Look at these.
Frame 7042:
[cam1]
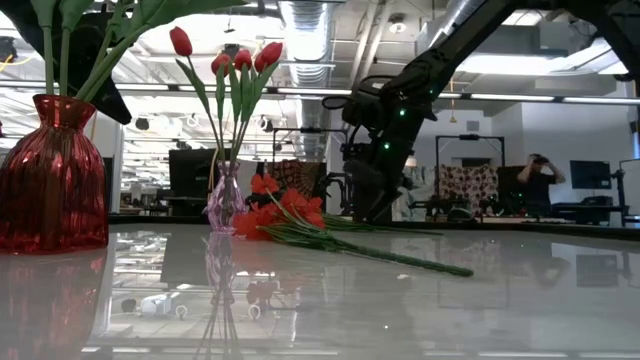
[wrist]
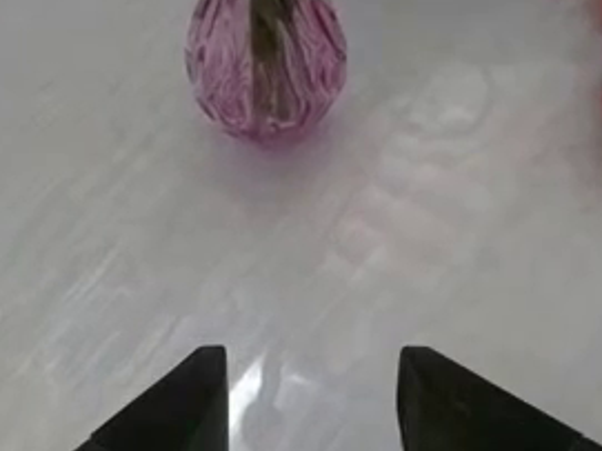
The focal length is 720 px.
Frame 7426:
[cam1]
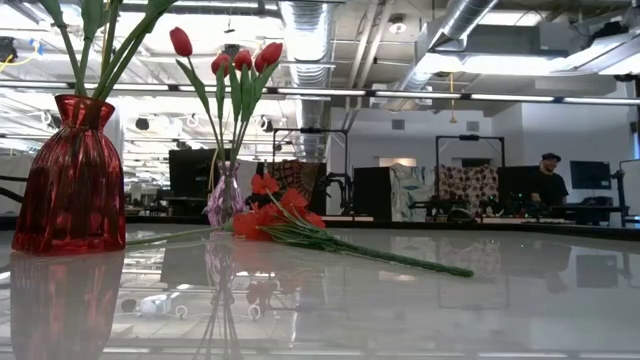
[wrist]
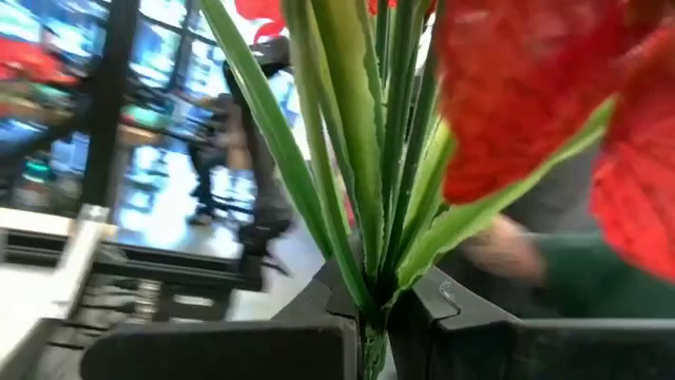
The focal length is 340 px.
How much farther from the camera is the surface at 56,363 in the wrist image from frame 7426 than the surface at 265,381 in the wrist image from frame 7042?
0.119 metres

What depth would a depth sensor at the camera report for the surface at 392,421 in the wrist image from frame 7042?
0.250 metres

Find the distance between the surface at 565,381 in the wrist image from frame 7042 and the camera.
0.257 metres

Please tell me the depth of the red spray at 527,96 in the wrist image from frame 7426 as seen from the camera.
0.058 metres

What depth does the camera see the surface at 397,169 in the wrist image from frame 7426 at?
0.072 metres

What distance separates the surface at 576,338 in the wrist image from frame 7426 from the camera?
0.035 metres

